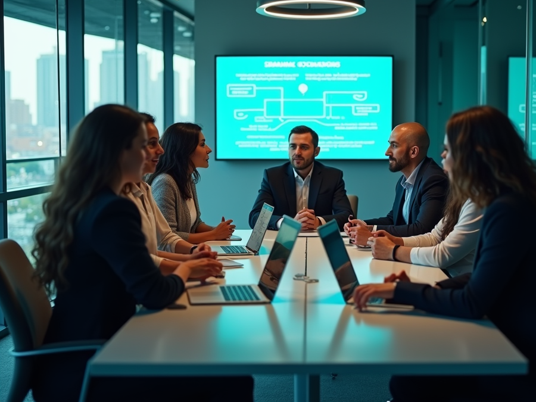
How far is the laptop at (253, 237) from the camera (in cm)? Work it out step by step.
Endpoints: (217, 254), (273, 209)
True size ≈ 38.6 cm
Size in the image = sqrt((273 - 217)^2 + (254 - 209)^2) = 72 px
Focal length ≈ 630 px
Depth = focal length * true size / size in the image = 630 * 38.6 / 72 = 337.8 cm
